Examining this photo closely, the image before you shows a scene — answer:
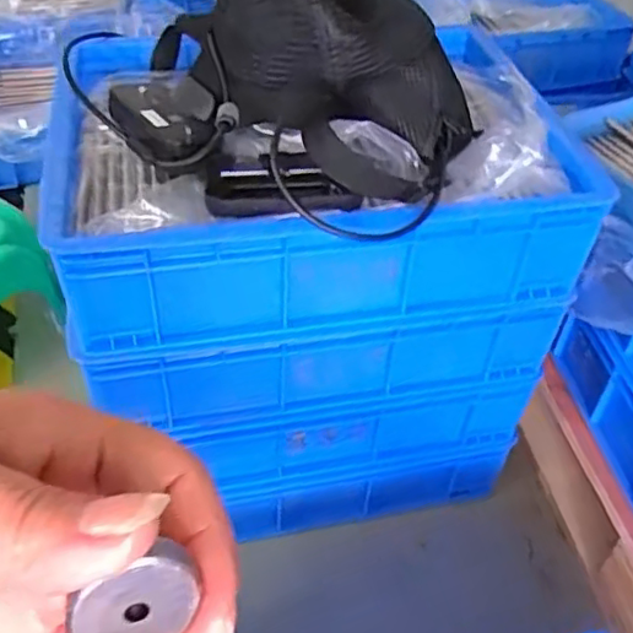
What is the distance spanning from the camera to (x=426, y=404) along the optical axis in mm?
648

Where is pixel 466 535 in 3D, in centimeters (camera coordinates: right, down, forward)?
(16.1, 23.2, 77.2)

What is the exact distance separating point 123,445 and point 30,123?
0.95 metres

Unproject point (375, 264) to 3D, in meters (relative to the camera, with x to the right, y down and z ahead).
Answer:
(0.043, -0.038, 0.505)

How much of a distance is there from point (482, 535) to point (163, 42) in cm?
59.5

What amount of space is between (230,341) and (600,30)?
1009 millimetres

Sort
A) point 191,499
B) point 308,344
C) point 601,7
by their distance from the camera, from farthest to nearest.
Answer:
point 601,7 → point 308,344 → point 191,499

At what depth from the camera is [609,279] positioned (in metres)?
0.61

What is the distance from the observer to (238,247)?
467 mm

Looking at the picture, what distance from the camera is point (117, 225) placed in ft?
1.48

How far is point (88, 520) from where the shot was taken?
6.23 inches

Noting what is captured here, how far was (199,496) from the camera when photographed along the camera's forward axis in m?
0.19

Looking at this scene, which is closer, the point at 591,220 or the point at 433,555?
the point at 591,220

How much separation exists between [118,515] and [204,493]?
3.7cm

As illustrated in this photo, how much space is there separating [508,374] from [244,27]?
14.61 inches

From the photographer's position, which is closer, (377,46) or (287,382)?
(377,46)

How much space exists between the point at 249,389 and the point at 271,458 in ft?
0.35

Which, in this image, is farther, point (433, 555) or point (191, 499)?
point (433, 555)

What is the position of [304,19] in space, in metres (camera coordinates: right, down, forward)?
(-0.008, -0.200, 0.463)

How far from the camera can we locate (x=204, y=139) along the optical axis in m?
0.49

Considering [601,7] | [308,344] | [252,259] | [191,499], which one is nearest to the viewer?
[191,499]

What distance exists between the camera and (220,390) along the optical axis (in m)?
0.58

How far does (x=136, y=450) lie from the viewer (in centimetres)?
19.3
